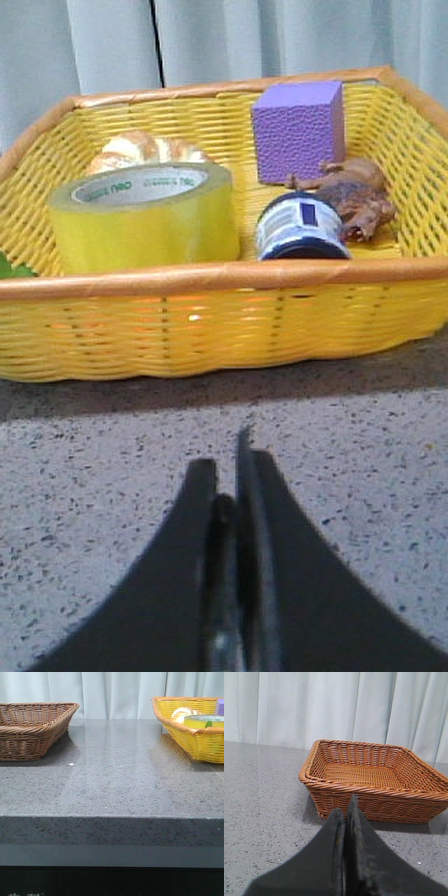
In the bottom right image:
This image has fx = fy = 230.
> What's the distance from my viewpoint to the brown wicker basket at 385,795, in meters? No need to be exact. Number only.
0.30
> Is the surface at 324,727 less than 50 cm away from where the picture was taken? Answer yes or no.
No
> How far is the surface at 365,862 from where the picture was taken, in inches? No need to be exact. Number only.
3
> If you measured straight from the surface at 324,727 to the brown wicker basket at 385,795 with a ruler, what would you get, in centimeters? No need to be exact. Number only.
51
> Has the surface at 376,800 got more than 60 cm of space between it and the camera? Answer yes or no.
No
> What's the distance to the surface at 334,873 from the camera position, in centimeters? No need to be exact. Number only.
6
